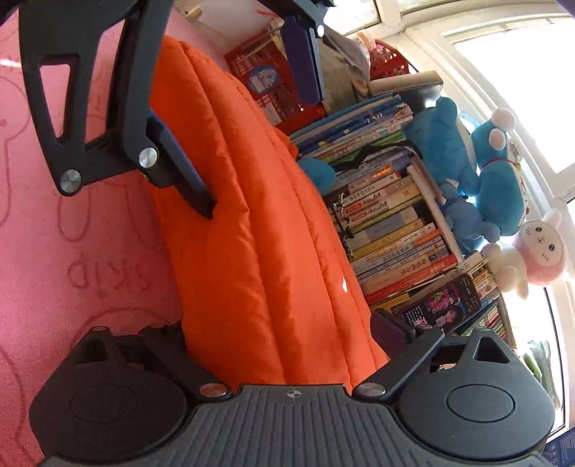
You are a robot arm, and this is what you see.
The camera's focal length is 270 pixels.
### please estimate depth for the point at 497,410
About 1.6 in.

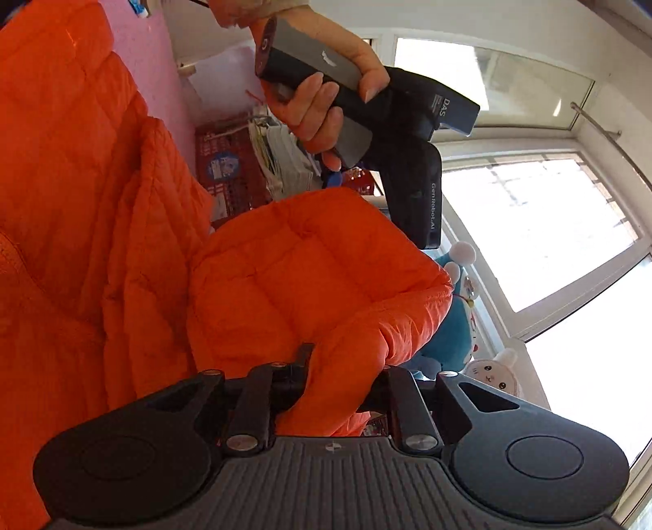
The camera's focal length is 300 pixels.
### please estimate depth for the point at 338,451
About 2.2 in.

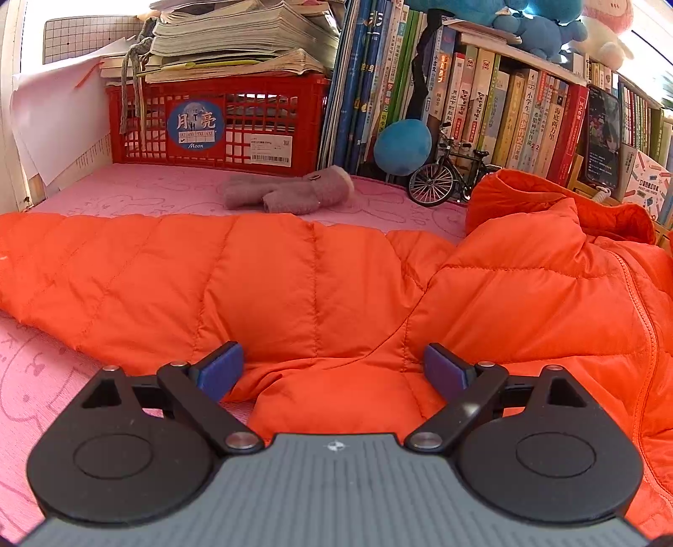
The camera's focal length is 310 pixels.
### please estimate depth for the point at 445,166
About 14.6 in.

